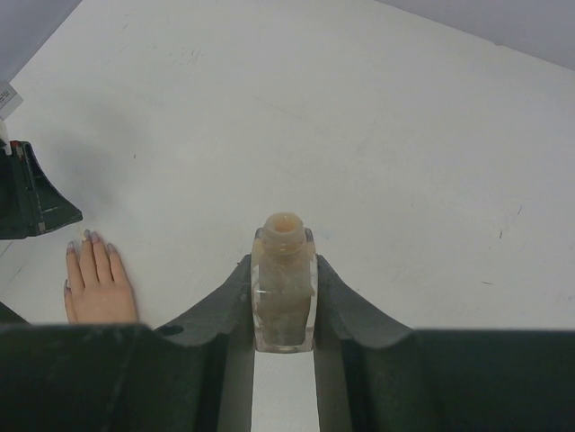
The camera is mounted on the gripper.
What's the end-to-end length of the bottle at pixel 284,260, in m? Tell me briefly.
At full length, the bottle at pixel 284,260 measures close to 0.047 m.
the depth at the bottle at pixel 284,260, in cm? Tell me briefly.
The bottle at pixel 284,260 has a depth from the camera of 10.8 cm.
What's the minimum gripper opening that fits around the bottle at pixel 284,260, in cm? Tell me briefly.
The breadth of the bottle at pixel 284,260 is about 2.0 cm.
